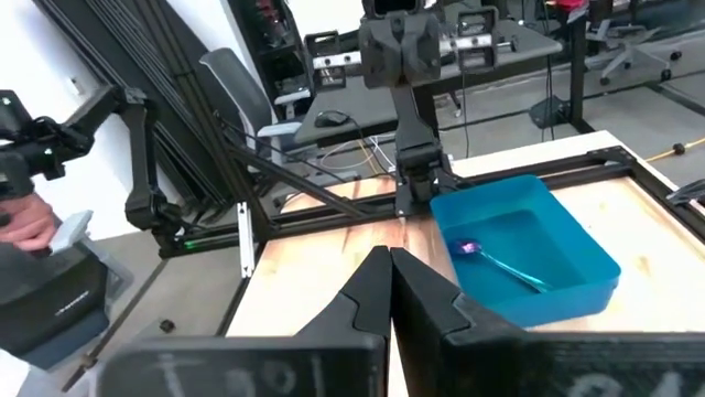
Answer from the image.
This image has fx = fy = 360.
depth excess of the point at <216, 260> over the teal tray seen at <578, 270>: 177 centimeters
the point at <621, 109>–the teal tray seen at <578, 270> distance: 265 centimeters
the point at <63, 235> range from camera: 125 centimeters
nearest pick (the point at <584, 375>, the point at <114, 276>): the point at <584, 375>
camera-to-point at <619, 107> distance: 255 centimeters
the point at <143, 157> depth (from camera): 73 centimeters
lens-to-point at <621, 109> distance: 252 centimeters
